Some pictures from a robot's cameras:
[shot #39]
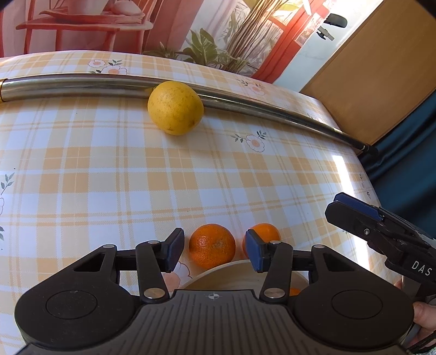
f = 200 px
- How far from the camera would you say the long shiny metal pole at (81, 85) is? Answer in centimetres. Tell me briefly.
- Somewhere near 17.4 cm.
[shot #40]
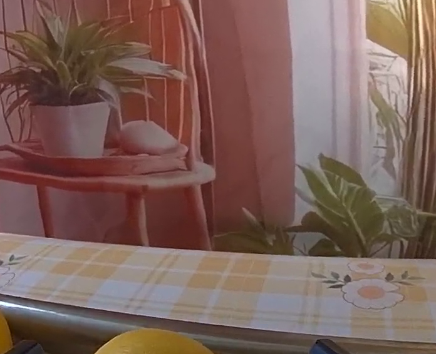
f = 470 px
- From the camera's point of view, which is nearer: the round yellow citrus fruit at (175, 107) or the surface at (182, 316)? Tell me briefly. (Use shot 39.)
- Should be the surface at (182, 316).
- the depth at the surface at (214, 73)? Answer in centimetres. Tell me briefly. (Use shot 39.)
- I'd say 33.9 cm.
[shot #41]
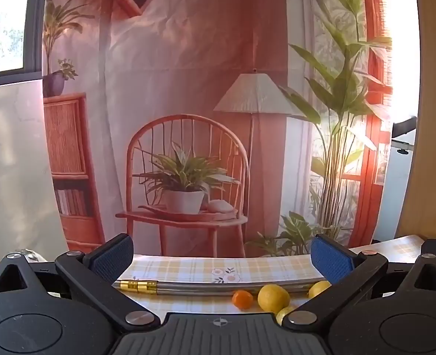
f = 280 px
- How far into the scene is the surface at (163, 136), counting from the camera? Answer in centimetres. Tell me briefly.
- I'd say 85.4 cm.
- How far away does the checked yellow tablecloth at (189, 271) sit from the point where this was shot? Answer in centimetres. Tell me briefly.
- Estimated at 61.1 cm.
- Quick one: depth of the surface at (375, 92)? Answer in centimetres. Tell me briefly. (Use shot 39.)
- It's roughly 43.9 cm from the lens.
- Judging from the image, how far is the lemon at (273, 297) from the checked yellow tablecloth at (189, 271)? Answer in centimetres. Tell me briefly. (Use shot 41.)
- roughly 22.5 cm
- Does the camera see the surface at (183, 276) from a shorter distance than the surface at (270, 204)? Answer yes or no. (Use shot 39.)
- Yes.
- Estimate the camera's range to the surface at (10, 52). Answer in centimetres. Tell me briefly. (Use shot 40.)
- It's 65.9 cm away.
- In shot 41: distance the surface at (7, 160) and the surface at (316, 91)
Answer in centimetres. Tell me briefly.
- About 124.7 cm.
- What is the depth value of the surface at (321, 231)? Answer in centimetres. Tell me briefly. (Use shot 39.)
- The depth is 25.2 cm.
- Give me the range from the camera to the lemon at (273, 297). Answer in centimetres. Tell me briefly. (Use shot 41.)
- It's roughly 45.8 cm from the lens.
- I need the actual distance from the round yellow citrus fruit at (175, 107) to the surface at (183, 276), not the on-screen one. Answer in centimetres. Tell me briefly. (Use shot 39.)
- The distance is about 15.1 cm.
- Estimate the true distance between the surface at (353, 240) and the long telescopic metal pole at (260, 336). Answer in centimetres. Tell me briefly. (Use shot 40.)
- Approximately 43.3 cm.
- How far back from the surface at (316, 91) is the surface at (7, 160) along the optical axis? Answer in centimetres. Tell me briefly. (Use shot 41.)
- Approximately 16.5 cm.
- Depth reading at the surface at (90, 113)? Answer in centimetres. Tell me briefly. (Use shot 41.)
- Maybe 83.6 cm.
